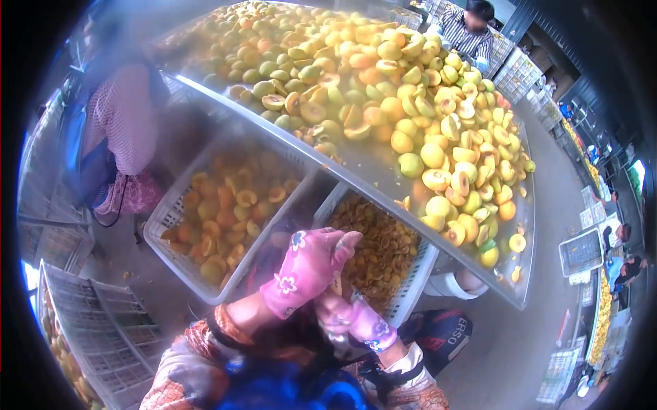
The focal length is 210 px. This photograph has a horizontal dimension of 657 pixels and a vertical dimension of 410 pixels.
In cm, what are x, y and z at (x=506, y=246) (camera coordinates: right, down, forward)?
(52.3, 11.1, 49.1)

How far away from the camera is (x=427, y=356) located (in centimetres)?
30.5

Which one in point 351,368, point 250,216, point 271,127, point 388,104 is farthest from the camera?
point 250,216

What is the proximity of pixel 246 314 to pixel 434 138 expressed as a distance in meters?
0.534

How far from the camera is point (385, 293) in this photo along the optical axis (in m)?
0.623

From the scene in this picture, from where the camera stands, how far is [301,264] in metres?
0.247

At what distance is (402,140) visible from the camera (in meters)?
0.472

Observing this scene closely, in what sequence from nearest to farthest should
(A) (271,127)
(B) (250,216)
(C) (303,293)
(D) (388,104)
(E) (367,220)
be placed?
(C) (303,293)
(A) (271,127)
(D) (388,104)
(B) (250,216)
(E) (367,220)

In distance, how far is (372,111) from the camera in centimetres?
45.6

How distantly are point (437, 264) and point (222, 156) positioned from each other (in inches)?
30.52

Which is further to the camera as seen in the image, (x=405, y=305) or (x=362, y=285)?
(x=362, y=285)

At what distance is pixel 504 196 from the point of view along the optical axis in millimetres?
479

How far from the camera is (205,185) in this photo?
58.2cm

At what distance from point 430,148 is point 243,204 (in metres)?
0.539

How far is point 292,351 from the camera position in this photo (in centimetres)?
33.8

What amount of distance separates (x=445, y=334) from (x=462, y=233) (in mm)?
220

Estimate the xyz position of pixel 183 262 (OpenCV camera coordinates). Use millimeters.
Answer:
(-494, 166, 523)

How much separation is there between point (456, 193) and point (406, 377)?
39.1cm

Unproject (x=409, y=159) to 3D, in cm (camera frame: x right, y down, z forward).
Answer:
(16.9, -12.2, 46.8)

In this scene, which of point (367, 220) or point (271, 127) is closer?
point (271, 127)

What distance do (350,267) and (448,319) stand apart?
349mm

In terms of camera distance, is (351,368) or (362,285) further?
(362,285)

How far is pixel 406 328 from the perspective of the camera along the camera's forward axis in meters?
0.414
